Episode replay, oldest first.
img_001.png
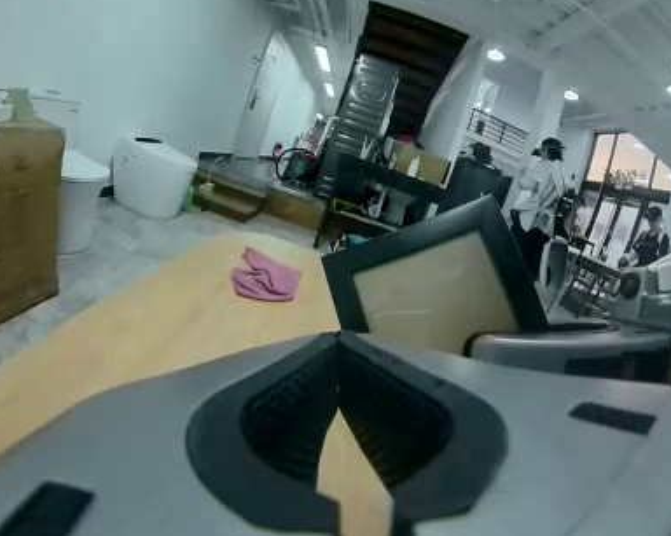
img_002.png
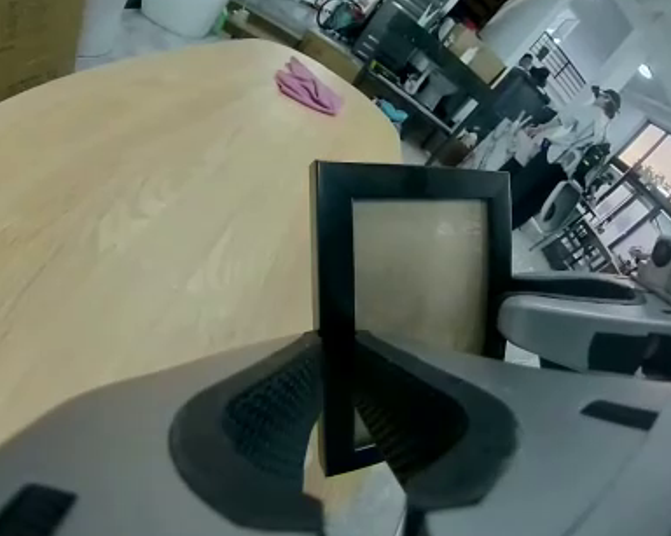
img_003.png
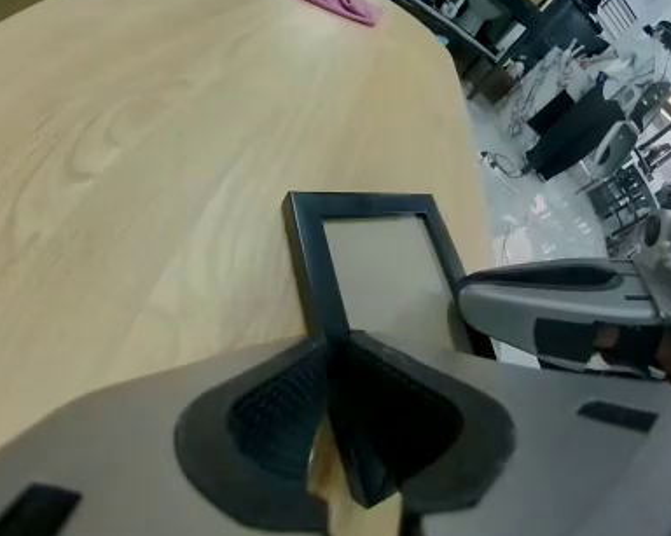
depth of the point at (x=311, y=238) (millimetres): 130
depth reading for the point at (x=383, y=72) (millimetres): 256
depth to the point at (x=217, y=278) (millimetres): 116
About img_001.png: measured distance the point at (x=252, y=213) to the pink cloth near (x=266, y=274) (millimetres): 1857
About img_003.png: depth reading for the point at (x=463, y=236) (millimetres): 206
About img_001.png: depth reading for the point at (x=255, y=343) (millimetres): 464
